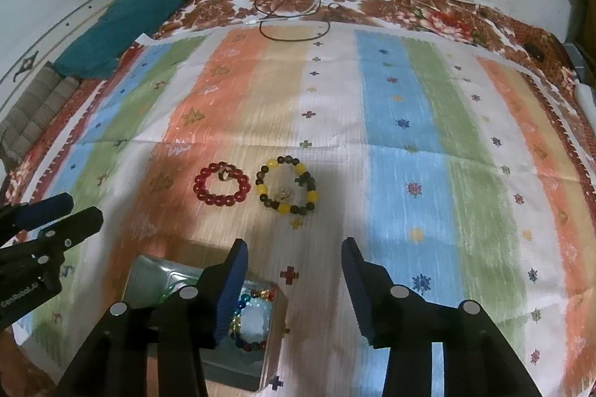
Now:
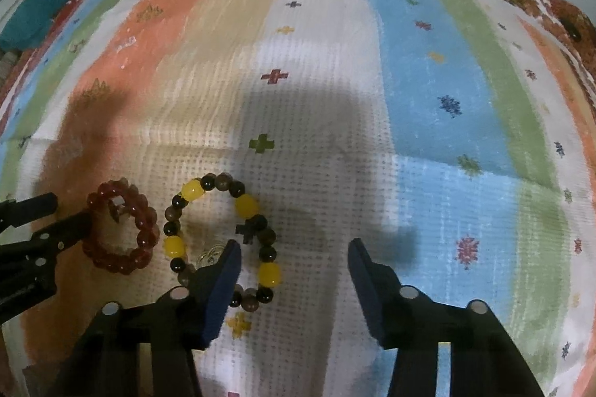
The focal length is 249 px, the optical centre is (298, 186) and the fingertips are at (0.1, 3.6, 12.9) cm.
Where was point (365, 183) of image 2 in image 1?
[354, 156]
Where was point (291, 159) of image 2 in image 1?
[320, 149]
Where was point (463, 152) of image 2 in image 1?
[407, 143]
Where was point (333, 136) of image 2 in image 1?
[339, 139]
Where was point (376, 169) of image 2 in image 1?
[358, 150]
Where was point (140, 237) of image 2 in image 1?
[241, 185]
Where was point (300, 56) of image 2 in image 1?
[321, 104]
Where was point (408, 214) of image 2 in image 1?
[375, 167]
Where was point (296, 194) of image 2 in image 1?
[323, 163]
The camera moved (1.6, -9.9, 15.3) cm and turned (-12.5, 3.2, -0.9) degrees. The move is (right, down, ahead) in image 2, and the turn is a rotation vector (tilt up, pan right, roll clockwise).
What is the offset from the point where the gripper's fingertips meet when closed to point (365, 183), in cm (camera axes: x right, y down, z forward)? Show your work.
Match in image 1: (354, 156)
Lens distortion: small
Corrected for the turn = (354, 156) rotated by (12.5, -3.2, 0.9) degrees = (343, 100)
Parallax in y = 100 - 183 = -83 px
Pixels from centre = 100 - 186 = -86 px
Depth = (focal length * move down - pixels from centre * move ahead) / parallax = (249 * (-9.9) - (-86) * 15.3) / (-83) = (-2465.1 - (-1315.8)) / (-83) = -1149.3 / (-83) = 13.8 cm
Right of the camera ~ 3.9 cm
Down from the camera ~ -0.2 cm
From the fingertips = (right, down, depth) - fingertips = (3.9, -0.2, 13.8) - (0.1, 3.6, 12.9) = (3.8, -3.8, 0.9) cm
Would the fingertips close on that exact spot? no
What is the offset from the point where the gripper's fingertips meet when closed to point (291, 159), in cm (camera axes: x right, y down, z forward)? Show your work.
Match in image 1: (320, 149)
Lens distortion: small
Corrected for the turn = (320, 149) rotated by (12.5, -3.2, 0.9) degrees = (308, 91)
Parallax in y = 91 - 159 = -68 px
Pixels from centre = 91 - 186 = -95 px
Depth = (focal length * move down - pixels from centre * move ahead) / parallax = (249 * (-9.9) - (-95) * 15.3) / (-68) = (-2465.1 - (-1453.5)) / (-68) = -1011.6 / (-68) = 14.9 cm
Right of the camera = (x - centre x) * depth / focal length = (291 - 298) * 14.9 / 249 = -0.4 cm
Down from the camera = (y - centre y) * depth / focal length = (159 - 186) * 14.9 / 249 = -1.6 cm
From the fingertips = (right, down, depth) - fingertips = (-0.4, -1.6, 14.9) - (0.1, 3.6, 12.9) = (-0.5, -5.2, 2.0) cm
Would the fingertips close on that exact spot? no
